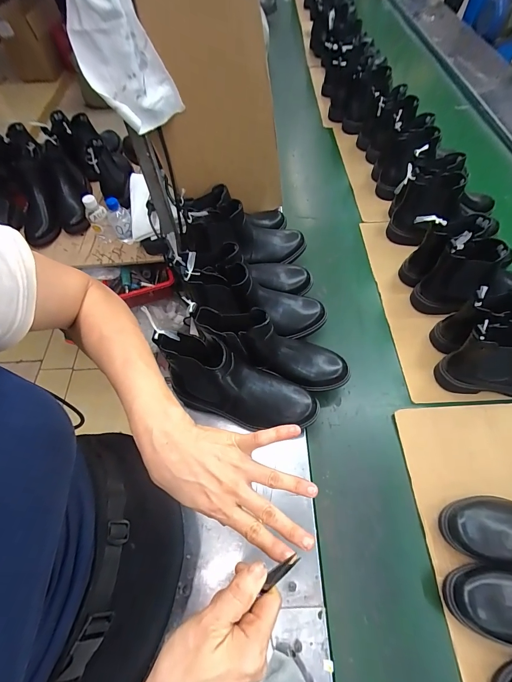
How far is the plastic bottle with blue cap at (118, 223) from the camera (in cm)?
89.4
